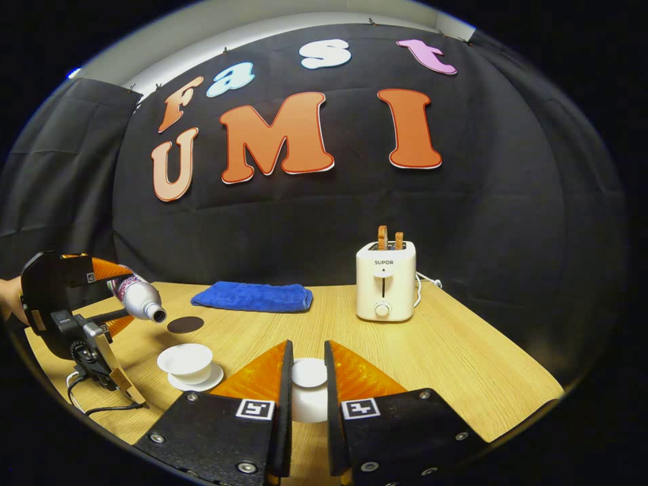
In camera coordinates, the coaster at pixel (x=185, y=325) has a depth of 0.376 m.
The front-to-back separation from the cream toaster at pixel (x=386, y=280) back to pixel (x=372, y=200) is 0.174 m.
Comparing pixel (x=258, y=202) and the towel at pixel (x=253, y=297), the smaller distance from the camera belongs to the towel at pixel (x=253, y=297).
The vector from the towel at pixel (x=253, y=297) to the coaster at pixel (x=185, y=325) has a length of 0.193 m.
